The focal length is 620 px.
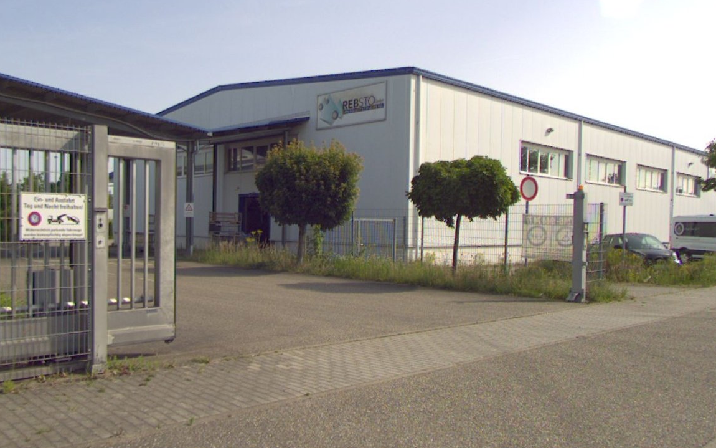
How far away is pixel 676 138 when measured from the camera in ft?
158

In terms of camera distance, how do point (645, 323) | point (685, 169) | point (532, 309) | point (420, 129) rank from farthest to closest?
point (685, 169) → point (420, 129) → point (532, 309) → point (645, 323)

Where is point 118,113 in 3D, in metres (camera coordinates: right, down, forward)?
(-9.28, -4.18, 23.00)

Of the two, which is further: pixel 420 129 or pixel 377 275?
pixel 420 129

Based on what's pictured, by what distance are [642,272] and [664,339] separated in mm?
11581

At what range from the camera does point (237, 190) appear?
108 feet

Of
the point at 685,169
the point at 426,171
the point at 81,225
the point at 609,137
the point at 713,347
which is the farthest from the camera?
the point at 685,169

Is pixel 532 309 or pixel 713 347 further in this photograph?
pixel 532 309

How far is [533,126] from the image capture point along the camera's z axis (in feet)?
108

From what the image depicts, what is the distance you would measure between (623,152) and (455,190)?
99.1ft

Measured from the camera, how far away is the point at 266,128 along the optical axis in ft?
93.5

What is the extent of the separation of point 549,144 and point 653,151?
14.4m

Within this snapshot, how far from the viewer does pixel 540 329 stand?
952 centimetres

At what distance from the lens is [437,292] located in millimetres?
14105

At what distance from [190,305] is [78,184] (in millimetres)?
5053

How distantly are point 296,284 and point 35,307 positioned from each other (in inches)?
388

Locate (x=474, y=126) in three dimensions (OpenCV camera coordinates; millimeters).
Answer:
(5076, -4189, 28919)

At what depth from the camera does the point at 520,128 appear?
105ft

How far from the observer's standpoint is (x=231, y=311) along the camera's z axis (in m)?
9.76

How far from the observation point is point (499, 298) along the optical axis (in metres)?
13.2

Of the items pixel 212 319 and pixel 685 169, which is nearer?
pixel 212 319

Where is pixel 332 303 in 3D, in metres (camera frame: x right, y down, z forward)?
(-0.49, 1.40, 11.44)

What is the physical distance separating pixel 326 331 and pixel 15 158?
14.3 ft
